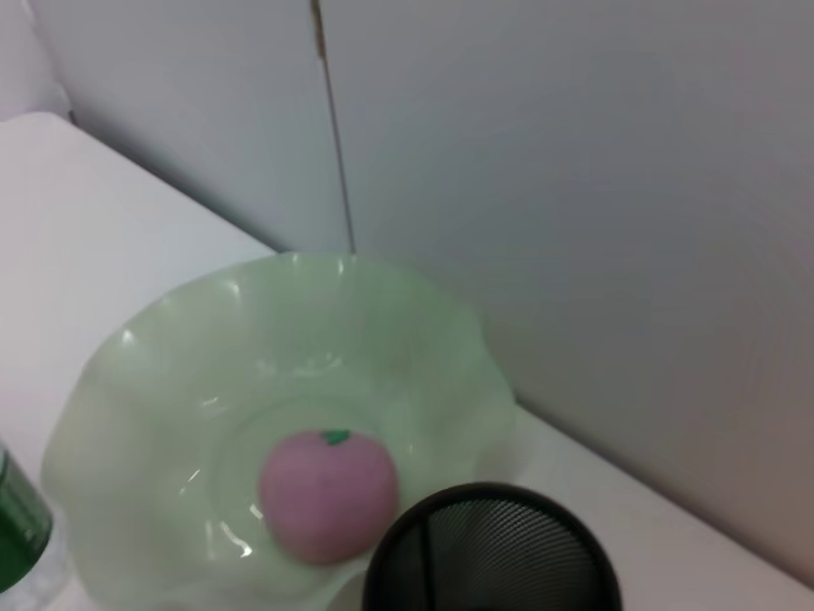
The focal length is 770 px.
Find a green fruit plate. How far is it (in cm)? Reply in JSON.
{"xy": [154, 383], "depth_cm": 40.9}
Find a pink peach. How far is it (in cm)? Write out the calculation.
Location: (327, 494)
Edges: (260, 497), (398, 497)
Span in the image = 398 - 260 = 138 px
Actual span ~ 6.4 cm
Distance from the camera = focal length * actual span / span in the image = 770 * 6.4 / 138 = 35.7 cm
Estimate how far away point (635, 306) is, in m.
0.321
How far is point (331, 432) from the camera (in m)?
0.369
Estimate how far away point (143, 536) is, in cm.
35.9
